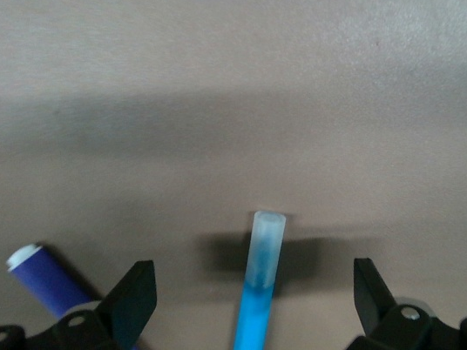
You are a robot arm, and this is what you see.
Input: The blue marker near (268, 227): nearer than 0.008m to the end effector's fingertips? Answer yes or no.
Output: No
